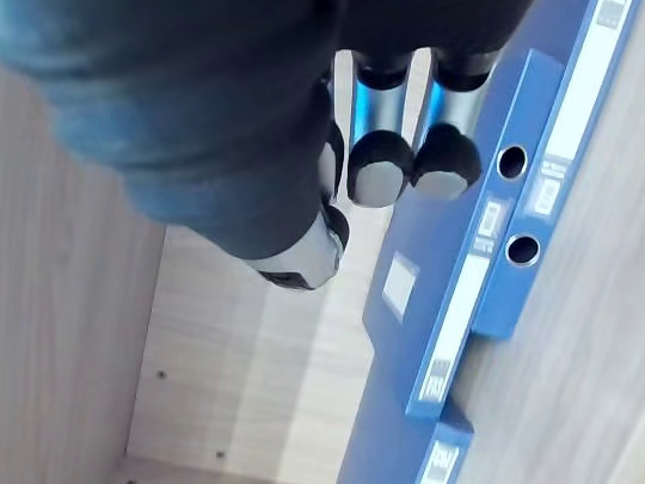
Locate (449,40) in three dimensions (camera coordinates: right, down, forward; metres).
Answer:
(0.027, -0.043, 0.077)

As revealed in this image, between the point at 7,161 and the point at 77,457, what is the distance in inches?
11.97

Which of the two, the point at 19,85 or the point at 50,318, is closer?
the point at 19,85

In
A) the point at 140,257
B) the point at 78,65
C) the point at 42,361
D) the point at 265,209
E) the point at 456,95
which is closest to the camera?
the point at 78,65

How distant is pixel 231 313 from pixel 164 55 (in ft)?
1.599

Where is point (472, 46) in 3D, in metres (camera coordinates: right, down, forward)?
(0.033, -0.043, 0.080)

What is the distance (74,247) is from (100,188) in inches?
2.11

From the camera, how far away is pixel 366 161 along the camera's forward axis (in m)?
0.111

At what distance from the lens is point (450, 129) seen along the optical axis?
0.118 meters

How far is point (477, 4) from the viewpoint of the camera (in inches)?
2.61

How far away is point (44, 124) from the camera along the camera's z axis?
0.734 ft

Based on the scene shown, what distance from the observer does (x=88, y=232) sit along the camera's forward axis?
0.967ft

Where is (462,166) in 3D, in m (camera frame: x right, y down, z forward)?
(0.042, -0.023, 0.109)

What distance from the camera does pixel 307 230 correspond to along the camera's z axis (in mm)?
80

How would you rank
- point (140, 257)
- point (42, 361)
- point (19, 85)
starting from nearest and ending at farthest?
point (19, 85) < point (42, 361) < point (140, 257)

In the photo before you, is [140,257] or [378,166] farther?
[140,257]

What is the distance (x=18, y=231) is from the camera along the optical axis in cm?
21.9

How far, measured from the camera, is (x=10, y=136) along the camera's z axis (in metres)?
0.199

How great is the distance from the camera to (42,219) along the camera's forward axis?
9.37 inches

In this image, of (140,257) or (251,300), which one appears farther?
(251,300)

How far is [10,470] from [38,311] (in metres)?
0.117

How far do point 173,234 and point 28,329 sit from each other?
239 millimetres

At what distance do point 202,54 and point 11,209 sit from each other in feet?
0.792
